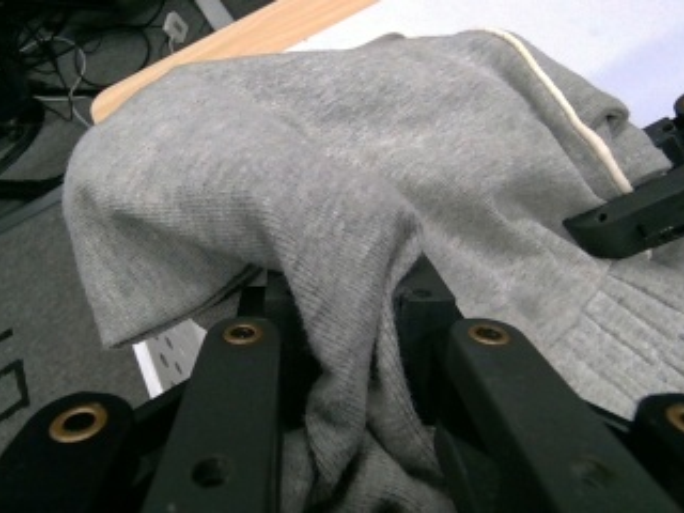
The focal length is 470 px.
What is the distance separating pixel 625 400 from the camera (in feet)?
0.370

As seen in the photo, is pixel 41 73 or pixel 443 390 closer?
pixel 443 390

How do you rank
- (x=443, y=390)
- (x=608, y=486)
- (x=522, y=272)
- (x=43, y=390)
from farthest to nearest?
(x=43, y=390) → (x=522, y=272) → (x=443, y=390) → (x=608, y=486)

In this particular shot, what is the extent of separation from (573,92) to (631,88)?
0.780 ft

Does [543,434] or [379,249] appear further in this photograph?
[379,249]

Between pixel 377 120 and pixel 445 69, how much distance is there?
3.6 centimetres

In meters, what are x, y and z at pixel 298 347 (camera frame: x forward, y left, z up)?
(0.083, 0.008, -0.016)

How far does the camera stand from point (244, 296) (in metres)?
0.094

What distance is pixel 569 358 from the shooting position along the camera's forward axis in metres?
0.121

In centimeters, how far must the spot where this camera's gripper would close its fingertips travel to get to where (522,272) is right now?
5.2

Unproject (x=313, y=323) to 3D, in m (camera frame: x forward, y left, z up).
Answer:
(0.078, 0.005, -0.011)

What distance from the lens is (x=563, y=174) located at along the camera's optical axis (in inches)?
5.77

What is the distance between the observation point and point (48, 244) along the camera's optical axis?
115.3 cm

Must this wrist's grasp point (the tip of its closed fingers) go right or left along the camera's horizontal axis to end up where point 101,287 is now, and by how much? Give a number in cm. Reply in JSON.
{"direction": "left", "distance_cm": 5.1}

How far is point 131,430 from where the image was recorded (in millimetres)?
58

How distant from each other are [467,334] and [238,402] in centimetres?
3.7

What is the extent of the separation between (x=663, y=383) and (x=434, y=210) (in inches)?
2.69

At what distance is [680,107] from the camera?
16.6cm

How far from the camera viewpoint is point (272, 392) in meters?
0.060

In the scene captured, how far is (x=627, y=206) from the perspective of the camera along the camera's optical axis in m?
0.153

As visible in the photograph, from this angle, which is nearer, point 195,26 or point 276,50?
point 276,50

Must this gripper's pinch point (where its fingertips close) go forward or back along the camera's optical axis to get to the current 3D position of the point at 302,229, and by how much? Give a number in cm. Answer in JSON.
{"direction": "back", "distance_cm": 3.4}

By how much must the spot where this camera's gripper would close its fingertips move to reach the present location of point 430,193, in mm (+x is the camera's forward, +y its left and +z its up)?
(4, -21, 18)

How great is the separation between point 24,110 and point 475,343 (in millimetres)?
1668

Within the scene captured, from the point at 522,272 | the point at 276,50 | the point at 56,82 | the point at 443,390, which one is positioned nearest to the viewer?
the point at 443,390

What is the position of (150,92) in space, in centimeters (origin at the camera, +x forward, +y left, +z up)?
(9.8, 4.2, 3.6)

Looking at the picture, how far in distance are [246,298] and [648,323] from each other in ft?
0.349
